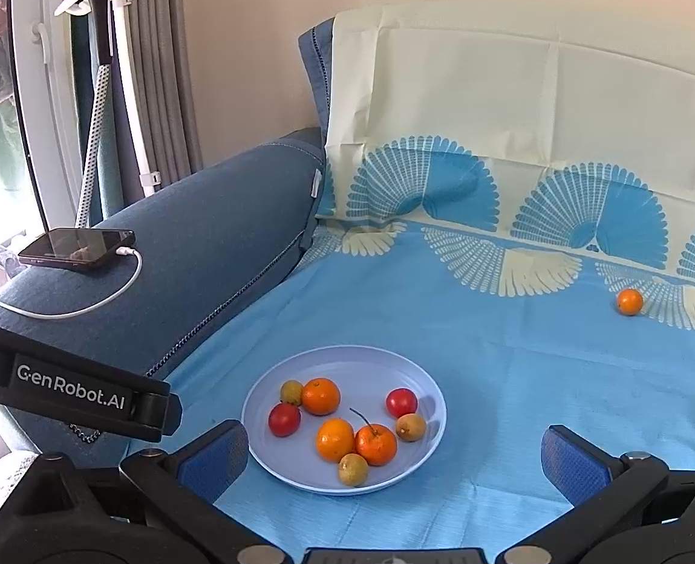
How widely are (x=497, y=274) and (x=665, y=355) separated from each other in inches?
10.78

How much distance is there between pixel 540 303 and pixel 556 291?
46mm

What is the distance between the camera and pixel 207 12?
3.151 ft

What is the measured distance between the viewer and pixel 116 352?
1.358 feet

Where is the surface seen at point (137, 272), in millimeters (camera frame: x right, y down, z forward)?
(-205, -12, 409)

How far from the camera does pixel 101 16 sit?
68.0 cm

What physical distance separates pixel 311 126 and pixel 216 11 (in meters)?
0.406

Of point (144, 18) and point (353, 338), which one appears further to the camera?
point (144, 18)

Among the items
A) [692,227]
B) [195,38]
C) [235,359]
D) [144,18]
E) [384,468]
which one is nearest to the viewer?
[384,468]

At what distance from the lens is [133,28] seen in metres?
0.796

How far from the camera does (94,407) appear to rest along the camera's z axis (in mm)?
131

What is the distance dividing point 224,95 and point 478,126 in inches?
26.84

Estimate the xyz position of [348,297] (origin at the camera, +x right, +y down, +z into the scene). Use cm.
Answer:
(0.2, 2.1, 62.6)

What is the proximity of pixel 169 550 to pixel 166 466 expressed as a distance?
0.120 feet

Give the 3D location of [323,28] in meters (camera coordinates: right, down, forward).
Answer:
(-0.056, -0.479, 0.760)

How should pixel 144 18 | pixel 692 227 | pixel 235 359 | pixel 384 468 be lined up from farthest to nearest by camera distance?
pixel 144 18 → pixel 692 227 → pixel 235 359 → pixel 384 468

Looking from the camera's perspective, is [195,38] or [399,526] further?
[195,38]

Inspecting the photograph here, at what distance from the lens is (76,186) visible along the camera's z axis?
103.7cm

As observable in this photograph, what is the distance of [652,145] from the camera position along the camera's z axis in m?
0.585

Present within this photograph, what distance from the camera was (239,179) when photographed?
67.0 centimetres

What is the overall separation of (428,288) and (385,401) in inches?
9.20

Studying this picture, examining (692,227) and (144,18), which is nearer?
(692,227)

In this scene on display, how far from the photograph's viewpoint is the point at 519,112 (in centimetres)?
65.6
